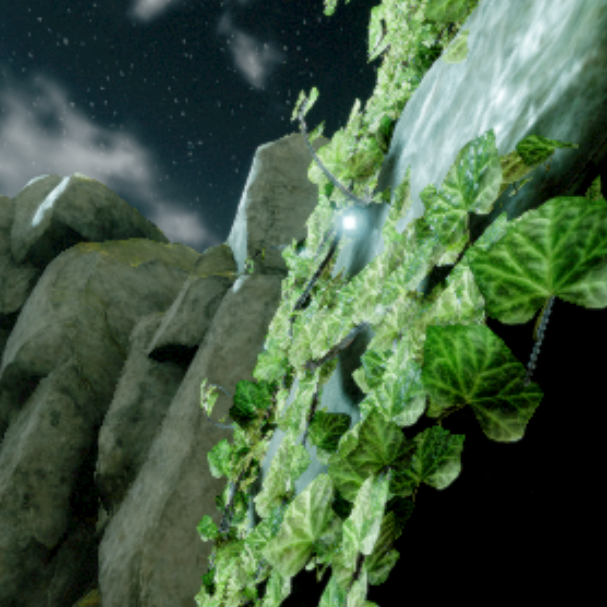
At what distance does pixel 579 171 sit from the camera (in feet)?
3.96

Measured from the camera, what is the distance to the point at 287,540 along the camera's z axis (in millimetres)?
1066

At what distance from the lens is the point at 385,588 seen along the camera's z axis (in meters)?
2.61

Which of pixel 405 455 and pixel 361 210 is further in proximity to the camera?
pixel 361 210

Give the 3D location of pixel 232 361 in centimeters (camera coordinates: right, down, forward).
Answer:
(-90, 75, 866)

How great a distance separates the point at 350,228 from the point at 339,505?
4.18 ft

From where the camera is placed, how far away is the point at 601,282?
0.84 metres

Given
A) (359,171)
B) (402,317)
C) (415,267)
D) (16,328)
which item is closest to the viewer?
(402,317)

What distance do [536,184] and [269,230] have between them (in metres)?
9.77

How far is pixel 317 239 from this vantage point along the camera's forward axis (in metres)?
2.15

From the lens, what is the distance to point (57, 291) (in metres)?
11.9

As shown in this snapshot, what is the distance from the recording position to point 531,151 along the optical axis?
126 centimetres

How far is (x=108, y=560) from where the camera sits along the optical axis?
8.24 metres

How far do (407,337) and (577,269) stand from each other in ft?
0.91

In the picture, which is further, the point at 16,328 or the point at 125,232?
the point at 125,232

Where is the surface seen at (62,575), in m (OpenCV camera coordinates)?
(-3.53, 3.96, 9.49)

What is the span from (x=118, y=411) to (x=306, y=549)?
9.17 metres

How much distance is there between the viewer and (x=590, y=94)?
1174 mm

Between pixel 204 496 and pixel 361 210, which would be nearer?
pixel 361 210

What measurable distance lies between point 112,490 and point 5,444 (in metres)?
3.10

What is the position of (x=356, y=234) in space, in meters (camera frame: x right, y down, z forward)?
(0.15, -0.19, 2.14)

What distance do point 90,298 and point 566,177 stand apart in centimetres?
1135

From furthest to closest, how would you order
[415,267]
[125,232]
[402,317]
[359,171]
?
[125,232] → [359,171] → [415,267] → [402,317]
